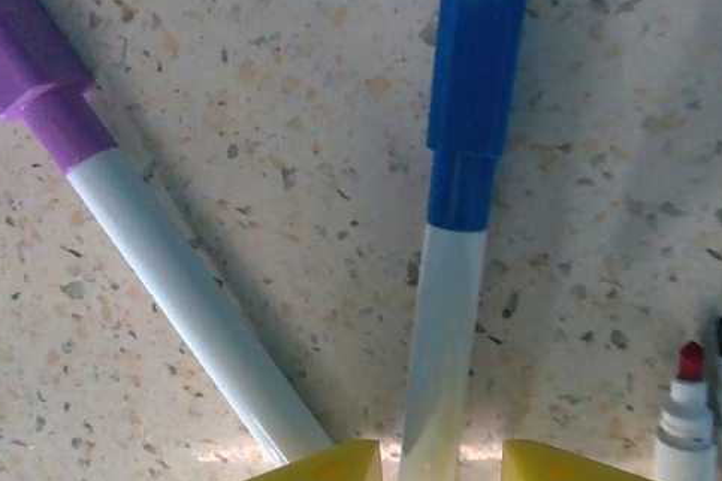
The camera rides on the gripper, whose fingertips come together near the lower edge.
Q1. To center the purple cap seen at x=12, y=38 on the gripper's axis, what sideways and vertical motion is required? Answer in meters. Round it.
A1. left by 0.06 and up by 0.06

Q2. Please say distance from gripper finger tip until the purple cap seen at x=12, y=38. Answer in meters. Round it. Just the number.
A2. 0.09

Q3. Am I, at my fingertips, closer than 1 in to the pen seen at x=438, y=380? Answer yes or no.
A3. yes

